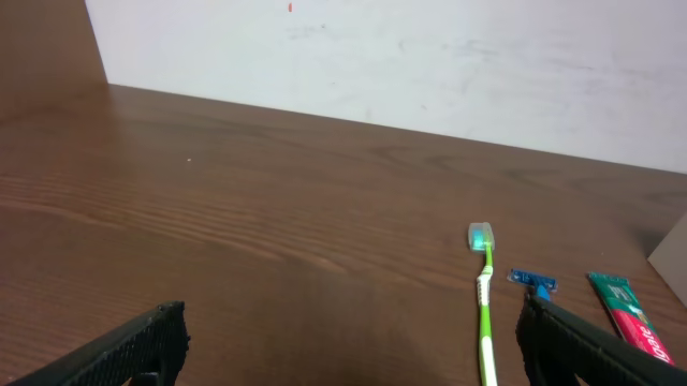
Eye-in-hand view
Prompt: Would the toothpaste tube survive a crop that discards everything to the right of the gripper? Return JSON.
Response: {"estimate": "no"}

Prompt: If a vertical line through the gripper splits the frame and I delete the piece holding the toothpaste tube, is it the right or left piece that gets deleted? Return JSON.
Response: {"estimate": "right"}

